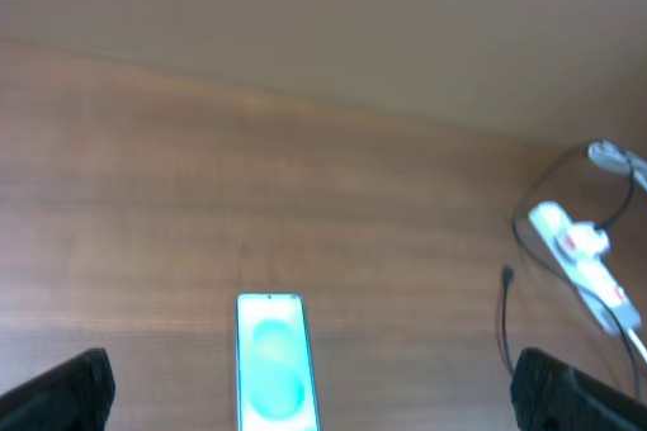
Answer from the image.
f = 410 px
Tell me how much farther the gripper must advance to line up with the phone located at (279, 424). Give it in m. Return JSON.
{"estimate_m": 0.172}

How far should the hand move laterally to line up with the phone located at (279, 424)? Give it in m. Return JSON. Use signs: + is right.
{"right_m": -0.031}

